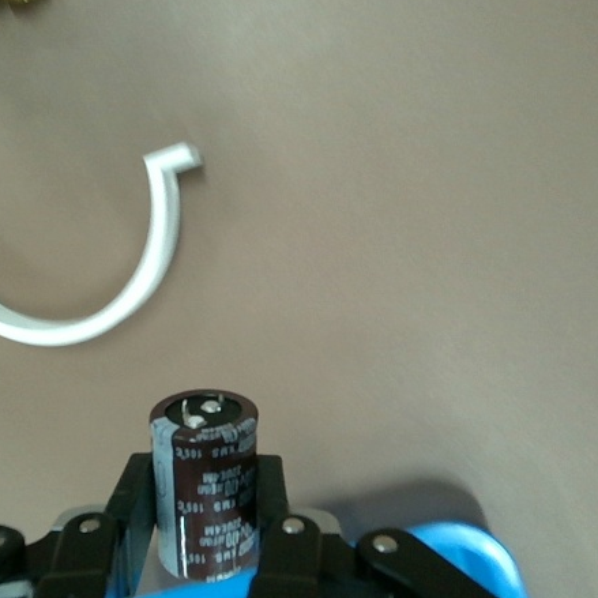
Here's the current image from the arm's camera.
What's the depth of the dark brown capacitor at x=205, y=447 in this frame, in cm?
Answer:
The camera is 13.4 centimeters from the dark brown capacitor at x=205, y=447.
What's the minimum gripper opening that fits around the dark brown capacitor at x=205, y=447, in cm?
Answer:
Probably around 2.7 centimeters.
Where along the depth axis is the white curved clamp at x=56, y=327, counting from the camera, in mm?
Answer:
The depth is 326 millimeters.
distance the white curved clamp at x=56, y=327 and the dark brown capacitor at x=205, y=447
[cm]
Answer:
Somewhere around 21.9 centimeters.
